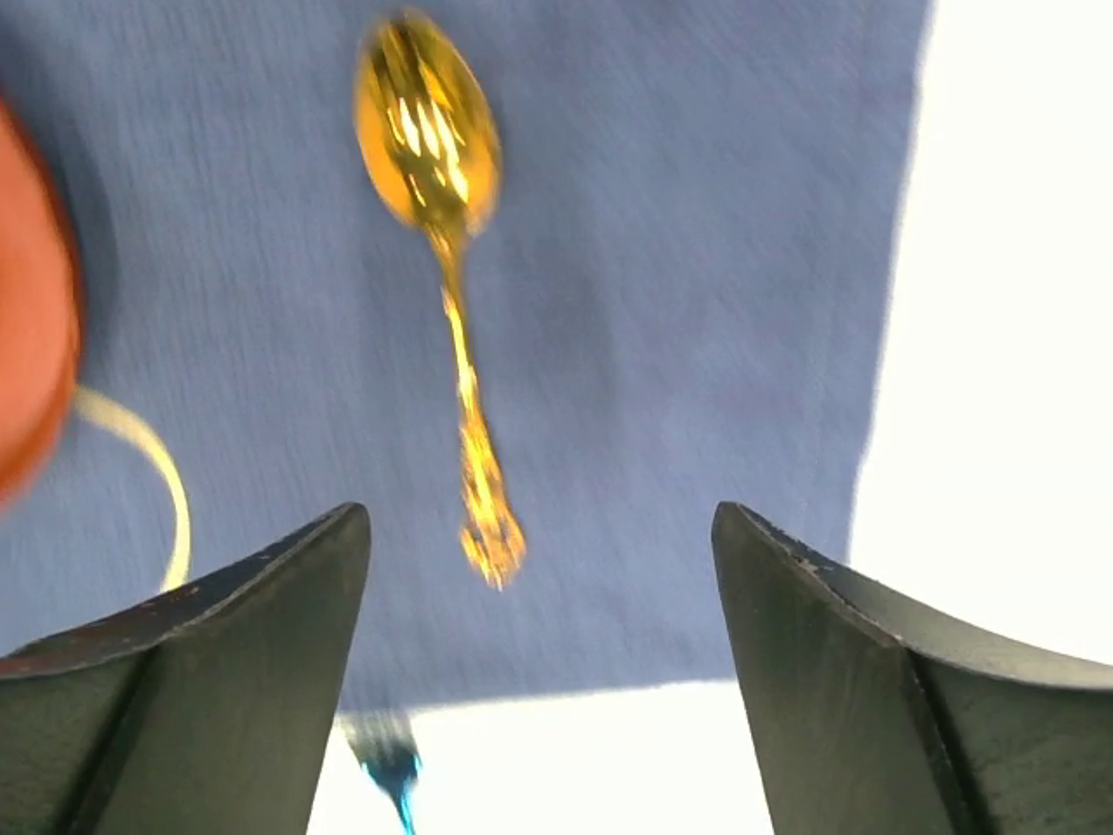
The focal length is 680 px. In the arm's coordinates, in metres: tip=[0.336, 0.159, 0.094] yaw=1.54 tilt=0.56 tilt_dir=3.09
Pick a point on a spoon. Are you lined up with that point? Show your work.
Spoon: pixel (426, 131)
Going straight down, the gripper lands at: (538, 419)
Error right in the image ≈ -0.028 m
Error up in the image ≈ 0.082 m
Image right, in the arm's axes = (cos(yaw), sin(yaw)) = (cos(1.54), sin(1.54)) = (0.031, 1.000)
Image up, in the arm's axes = (-sin(yaw), cos(yaw)) = (-1.000, 0.031)
Move = error right · image right + error up · image up = -0.028 · (0.031, 1.000) + 0.082 · (-1.000, 0.031) = (-0.083, -0.025) m
New position = tip + move = (0.336, 0.159) + (-0.083, -0.025) = (0.253, 0.134) m
Distance to move = √((-0.083)² + (-0.025)²) = 0.087 m
Lined up (within 0.02 m)? 0.087 ≥ 0.02, so no
